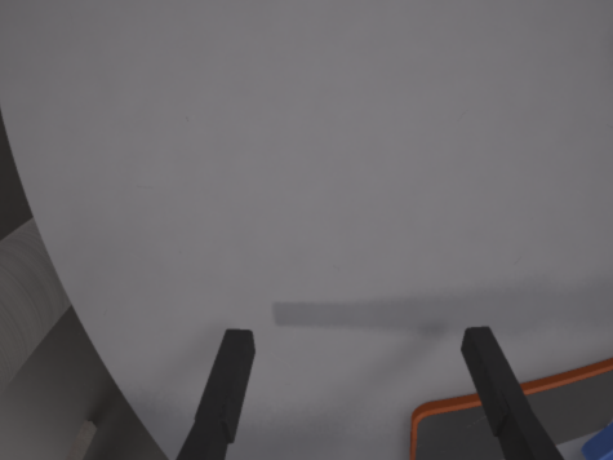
> What is the distance between the camera and the phone (inches)?
6.7 inches
> gripper has to go left to reach the phone?
No
> Quick sanity check: is the spot at pixel (470, 270) closer than 0.9 inches to the end effector tips?
No
> What three-part shift, in the hand's frame, reaches the spot at pixel (435, 441) (inches)?
1.8 inches right; 3.2 inches down; 0.5 inches forward
> The spot at pixel (599, 335): lateral and vertical shift needed to align the TCP (inches)?
5.1 inches right; 0.9 inches down
> How far is the spot at pixel (599, 335) from where the picture was taken (inches)?
6.4 inches
